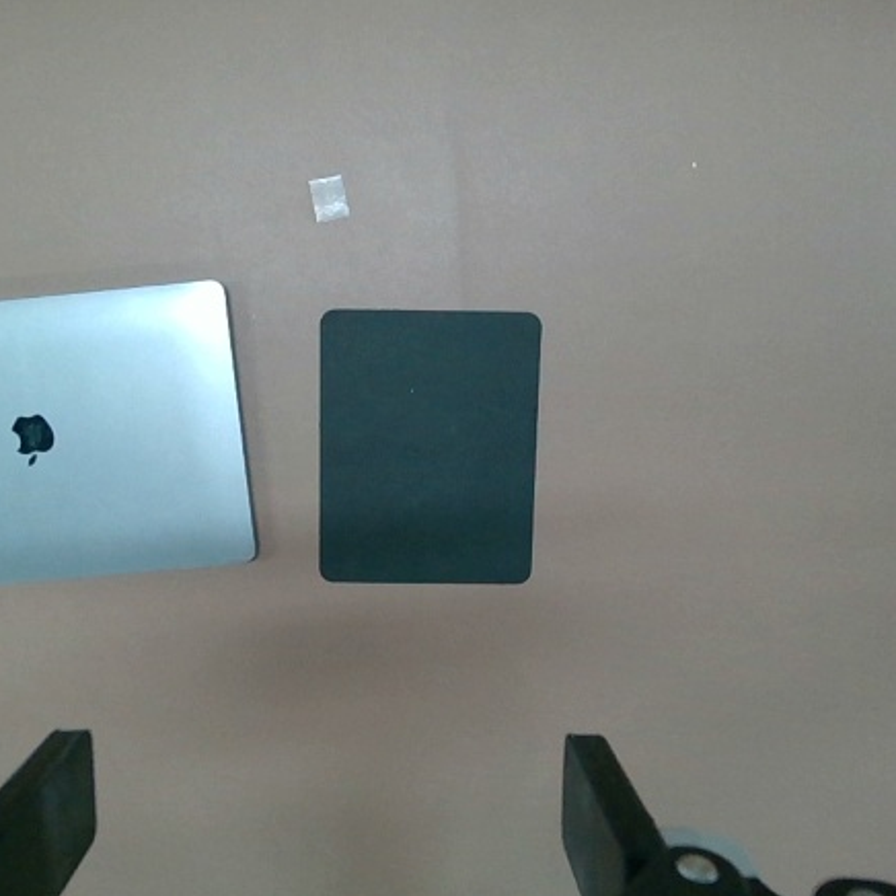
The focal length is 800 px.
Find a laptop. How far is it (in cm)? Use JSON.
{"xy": [33, 440], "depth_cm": 59.2}
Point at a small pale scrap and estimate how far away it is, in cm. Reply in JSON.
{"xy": [325, 190], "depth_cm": 57.8}
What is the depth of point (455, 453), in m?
0.605
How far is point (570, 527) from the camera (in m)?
0.614
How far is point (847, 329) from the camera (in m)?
0.594
